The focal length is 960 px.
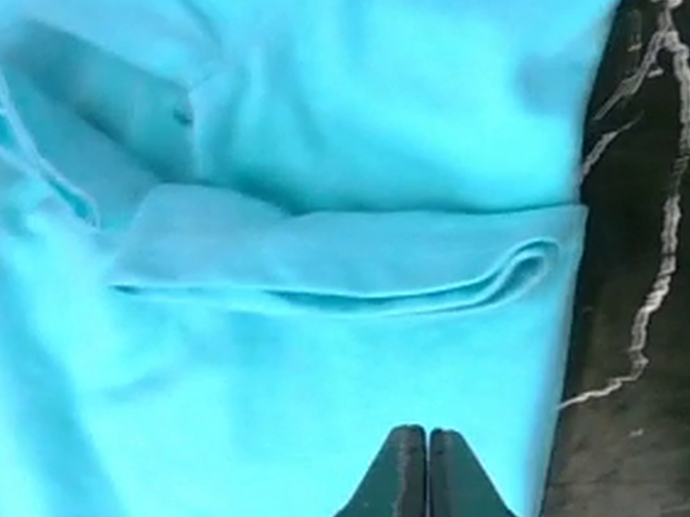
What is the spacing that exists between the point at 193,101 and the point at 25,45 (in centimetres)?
7.0

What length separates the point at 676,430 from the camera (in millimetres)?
240

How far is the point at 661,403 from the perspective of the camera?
24.1 centimetres

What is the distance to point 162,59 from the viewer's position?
29.1 centimetres

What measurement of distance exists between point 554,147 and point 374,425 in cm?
9.2

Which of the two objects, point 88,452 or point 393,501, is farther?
point 88,452

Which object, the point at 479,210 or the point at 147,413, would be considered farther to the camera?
the point at 147,413

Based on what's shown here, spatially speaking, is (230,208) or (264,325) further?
(264,325)

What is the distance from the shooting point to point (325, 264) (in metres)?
0.241

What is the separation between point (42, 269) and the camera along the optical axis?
12.63 inches

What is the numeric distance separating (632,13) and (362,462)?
0.142 meters

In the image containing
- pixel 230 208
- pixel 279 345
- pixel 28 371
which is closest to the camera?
pixel 230 208

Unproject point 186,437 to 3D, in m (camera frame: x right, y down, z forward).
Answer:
(-0.048, 0.055, 0.297)

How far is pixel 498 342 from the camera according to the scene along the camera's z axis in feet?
0.819

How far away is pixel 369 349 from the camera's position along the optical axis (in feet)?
0.880

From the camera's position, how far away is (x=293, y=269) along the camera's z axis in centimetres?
24.1

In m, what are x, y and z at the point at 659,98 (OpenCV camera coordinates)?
(0.080, -0.041, 0.241)

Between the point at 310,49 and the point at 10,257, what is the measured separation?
12.8 cm

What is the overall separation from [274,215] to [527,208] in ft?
0.222

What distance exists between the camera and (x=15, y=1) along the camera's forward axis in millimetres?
322

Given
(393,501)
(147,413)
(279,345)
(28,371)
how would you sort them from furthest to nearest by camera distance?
(28,371)
(147,413)
(279,345)
(393,501)

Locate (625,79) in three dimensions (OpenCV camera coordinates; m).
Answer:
(0.073, -0.046, 0.244)

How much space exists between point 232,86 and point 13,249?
0.101 m
